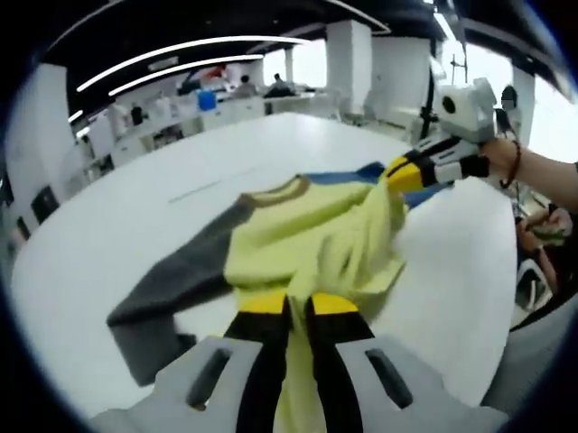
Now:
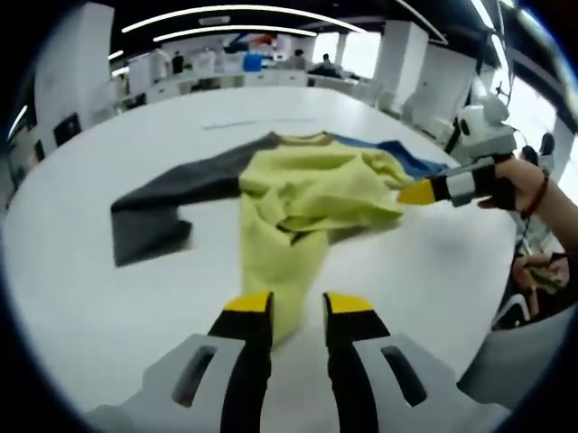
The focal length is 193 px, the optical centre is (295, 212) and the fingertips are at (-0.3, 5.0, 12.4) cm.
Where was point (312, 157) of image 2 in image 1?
[294, 217]
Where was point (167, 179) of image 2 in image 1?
[151, 284]
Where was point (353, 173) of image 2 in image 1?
[345, 226]
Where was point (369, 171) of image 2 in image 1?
[361, 216]
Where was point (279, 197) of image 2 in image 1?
[273, 285]
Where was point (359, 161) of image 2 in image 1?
[346, 205]
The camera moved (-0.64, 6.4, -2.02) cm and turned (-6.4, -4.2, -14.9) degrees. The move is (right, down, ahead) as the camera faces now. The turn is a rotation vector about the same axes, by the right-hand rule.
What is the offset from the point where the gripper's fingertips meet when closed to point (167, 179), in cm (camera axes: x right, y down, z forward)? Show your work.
In image 1: (151, 284)
Lens distortion: too large to triangulate
Depth ≈ 21.0 cm
Right of the camera ≈ -16.9 cm
Down from the camera ≈ -4.3 cm
From the fingertips = (right, down, depth) - fingertips = (-16.9, -4.3, 21.0) - (-0.3, 5.0, 12.4) = (-16.6, -9.3, 8.6) cm
Between the fingers? no
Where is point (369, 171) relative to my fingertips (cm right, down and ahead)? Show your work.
In image 1: (361, 216)
Lens distortion: too large to triangulate
Depth ≈ 22.3 cm
Right of the camera ≈ 9.2 cm
Down from the camera ≈ -5.0 cm
From the fingertips = (right, down, depth) - fingertips = (9.2, -5.0, 22.3) - (-0.3, 5.0, 12.4) = (9.5, -10.0, 9.9) cm
Between the fingers? no
